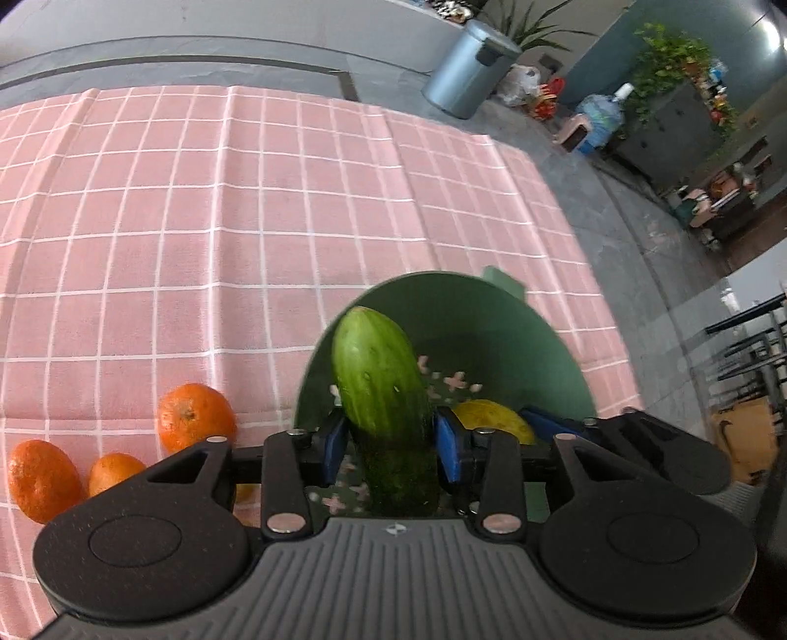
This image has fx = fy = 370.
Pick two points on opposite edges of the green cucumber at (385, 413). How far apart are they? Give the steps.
True size ~ 3.2 cm
Endpoints: (350, 423), (430, 401)
Size in pixels = sqrt((430 - 350)**2 + (423 - 401)**2) = 83 px
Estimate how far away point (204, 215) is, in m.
0.239
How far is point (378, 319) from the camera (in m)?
0.139
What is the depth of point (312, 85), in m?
1.038
